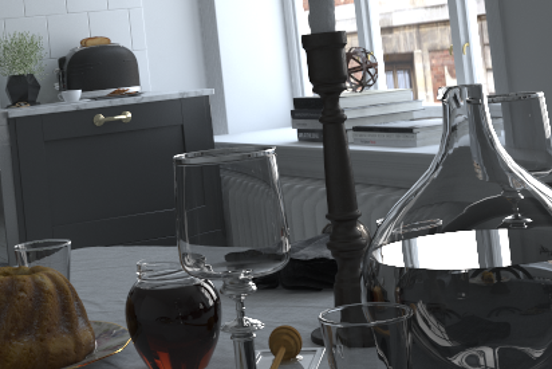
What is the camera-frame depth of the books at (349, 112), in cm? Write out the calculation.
Edge pixels: (291, 118), (420, 101)
Real size across the view ≈ 41.6 cm
Apparent size = √((420 − 291)² + (118 − 101)²) = 130 px
Focal length ≈ 1190 px
Distance = focal length × real size / apparent size = 1190 × 41.6 / 130 = 380.8 cm
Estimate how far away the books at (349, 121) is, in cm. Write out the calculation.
Edge pixels: (291, 125), (414, 115)
Real size across the view ≈ 39.6 cm
Apparent size = √((414 − 291)² + (125 − 115)²) = 123 px
Distance = focal length × real size / apparent size = 1190 × 39.6 / 123 = 383.1 cm
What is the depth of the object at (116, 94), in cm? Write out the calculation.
Edge pixels: (84, 96), (141, 91)
Real size across the view ≈ 20.3 cm
Apparent size = √((141 − 84)² + (96 − 91)²) = 57 px
Distance = focal length × real size / apparent size = 1190 × 20.3 / 57 = 423.8 cm
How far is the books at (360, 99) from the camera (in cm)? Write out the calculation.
Edge pixels: (293, 104), (413, 95)
Real size across the view ≈ 38.6 cm
Apparent size = √((413 − 293)² + (104 − 95)²) = 120 px
Distance = focal length × real size / apparent size = 1190 × 38.6 / 120 = 382.8 cm
